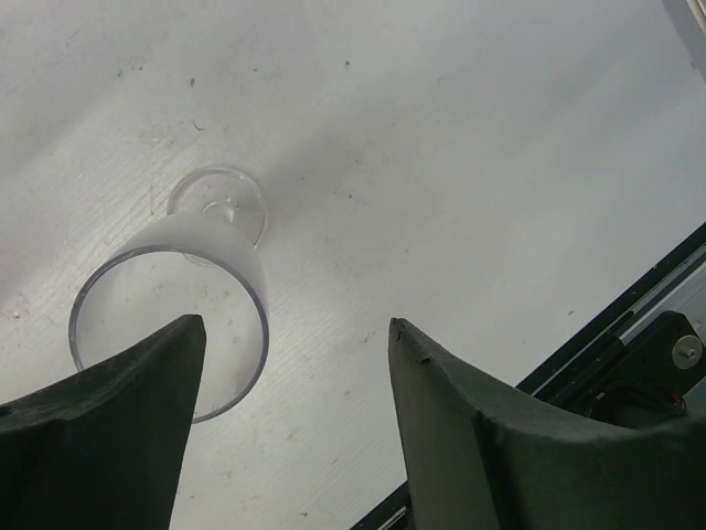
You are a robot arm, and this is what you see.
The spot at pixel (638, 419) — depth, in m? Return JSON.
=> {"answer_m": 0.373}
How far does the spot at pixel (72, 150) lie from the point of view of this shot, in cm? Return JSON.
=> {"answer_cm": 29.7}
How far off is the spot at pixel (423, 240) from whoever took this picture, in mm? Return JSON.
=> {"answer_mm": 364}
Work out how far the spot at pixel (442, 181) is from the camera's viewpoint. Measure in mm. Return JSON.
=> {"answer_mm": 361}
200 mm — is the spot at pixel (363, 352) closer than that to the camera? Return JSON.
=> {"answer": false}
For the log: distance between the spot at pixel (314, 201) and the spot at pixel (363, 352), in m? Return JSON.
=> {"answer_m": 0.121}
